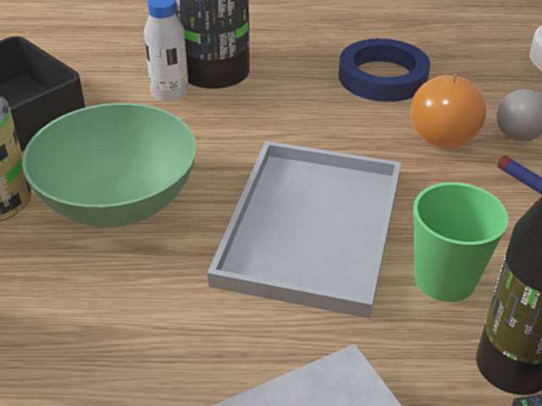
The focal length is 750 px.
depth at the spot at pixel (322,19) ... 1.05m
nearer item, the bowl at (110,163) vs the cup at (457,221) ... the cup
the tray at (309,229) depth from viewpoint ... 0.72m
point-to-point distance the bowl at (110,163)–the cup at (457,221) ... 0.36m
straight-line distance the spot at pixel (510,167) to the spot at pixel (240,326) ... 0.34m
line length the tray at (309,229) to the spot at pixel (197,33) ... 0.29m
